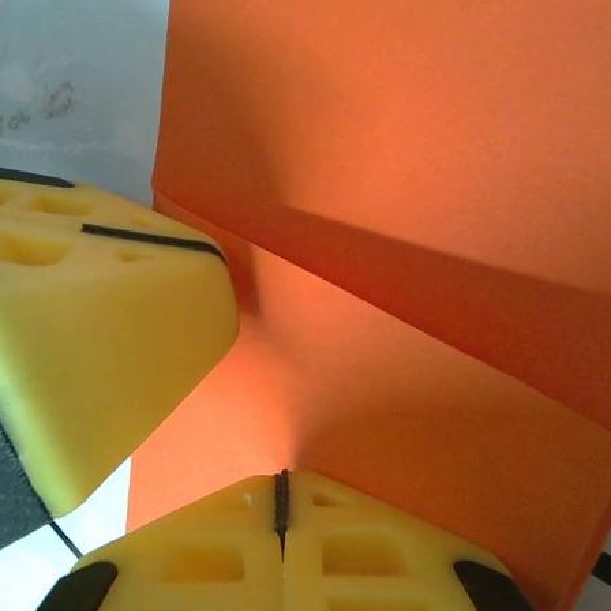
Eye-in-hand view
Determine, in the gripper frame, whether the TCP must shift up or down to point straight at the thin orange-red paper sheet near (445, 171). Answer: You'd move up.
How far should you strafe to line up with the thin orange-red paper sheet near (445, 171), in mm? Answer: About 22 millimeters to the right, I think.
